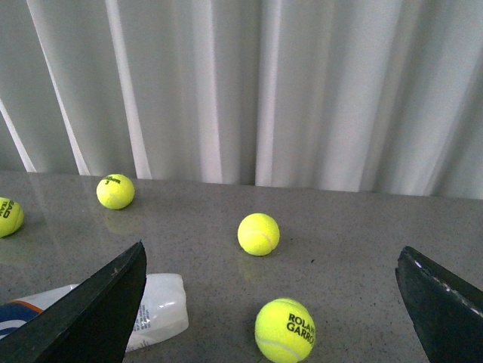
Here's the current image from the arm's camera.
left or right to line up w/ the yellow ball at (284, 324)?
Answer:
right
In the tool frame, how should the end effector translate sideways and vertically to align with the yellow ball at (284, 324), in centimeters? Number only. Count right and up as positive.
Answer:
[3.5, -20.6]
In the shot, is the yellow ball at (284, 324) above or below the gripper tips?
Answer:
below
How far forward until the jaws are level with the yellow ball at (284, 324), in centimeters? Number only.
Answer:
11.7
